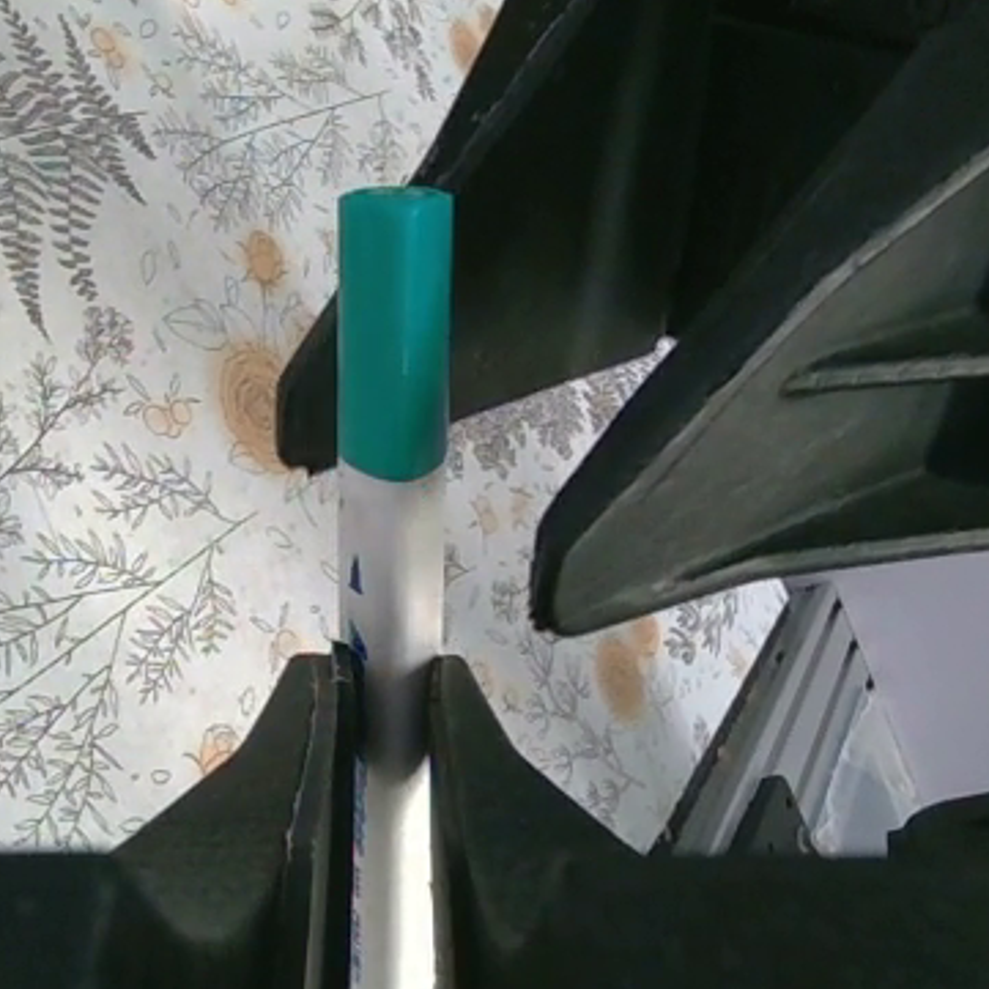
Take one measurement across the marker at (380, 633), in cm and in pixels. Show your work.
True size ≈ 1.1 cm
Edges: (346, 633), (442, 634)
Size in the image = √((442 − 346)² + (634 − 633)²) = 96 px
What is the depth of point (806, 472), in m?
0.135
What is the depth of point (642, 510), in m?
0.119
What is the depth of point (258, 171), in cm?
41.2
